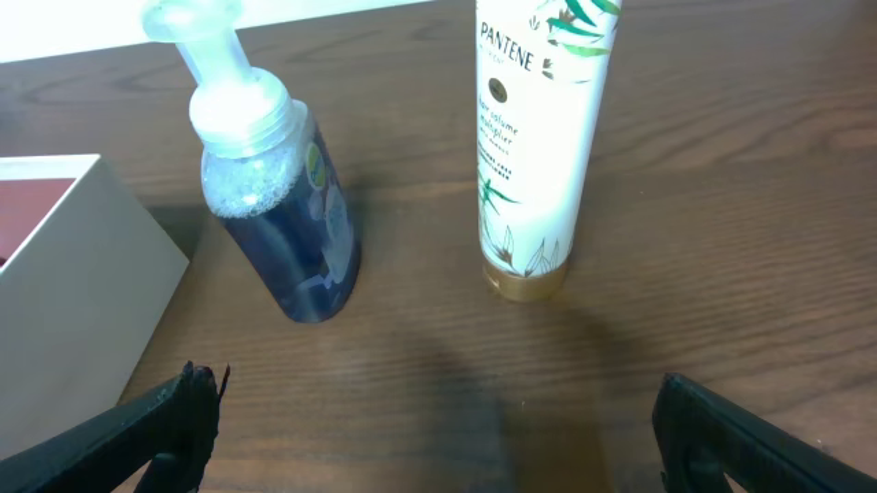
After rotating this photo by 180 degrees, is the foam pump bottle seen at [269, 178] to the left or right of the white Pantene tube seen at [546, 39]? right
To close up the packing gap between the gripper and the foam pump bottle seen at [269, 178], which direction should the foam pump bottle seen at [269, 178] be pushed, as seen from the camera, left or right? right
